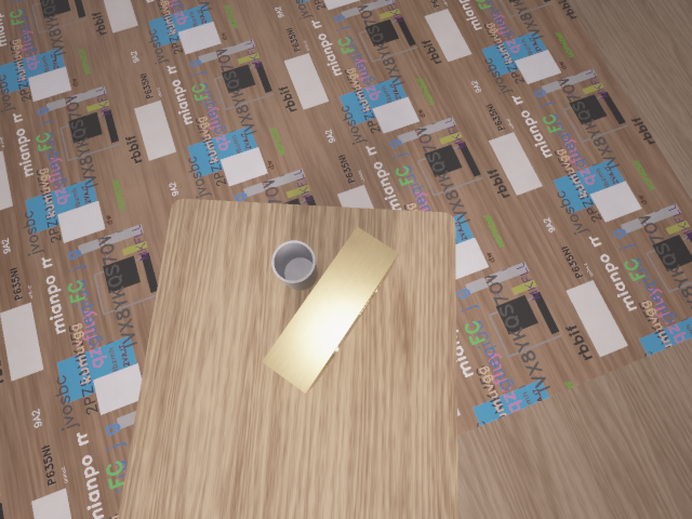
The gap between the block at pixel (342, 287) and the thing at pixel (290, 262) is 21 millimeters.
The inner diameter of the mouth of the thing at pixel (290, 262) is 45 millimeters.
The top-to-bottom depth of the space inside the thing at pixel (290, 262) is 64 millimeters.
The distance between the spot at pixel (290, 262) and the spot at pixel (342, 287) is 151 millimeters.
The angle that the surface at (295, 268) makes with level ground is 0 deg.
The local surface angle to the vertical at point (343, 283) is 90 deg.
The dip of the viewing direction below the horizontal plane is 77 deg.
